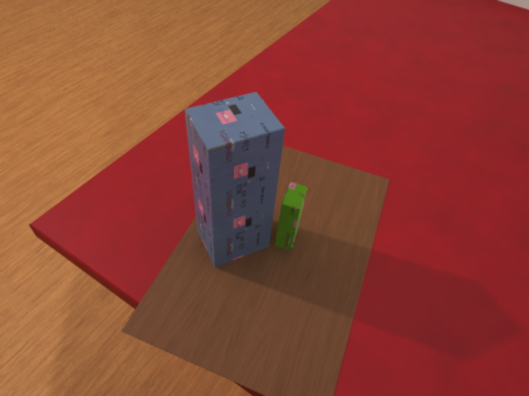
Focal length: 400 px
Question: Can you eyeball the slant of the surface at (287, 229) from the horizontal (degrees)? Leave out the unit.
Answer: 90

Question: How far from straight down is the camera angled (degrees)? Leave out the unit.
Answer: 40

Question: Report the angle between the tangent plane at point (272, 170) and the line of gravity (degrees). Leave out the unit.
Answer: 0

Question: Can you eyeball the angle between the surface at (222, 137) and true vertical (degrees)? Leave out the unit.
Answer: 90

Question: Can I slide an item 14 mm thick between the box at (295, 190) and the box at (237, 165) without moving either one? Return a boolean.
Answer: false

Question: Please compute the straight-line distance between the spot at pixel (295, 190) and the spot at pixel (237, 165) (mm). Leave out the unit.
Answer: 108

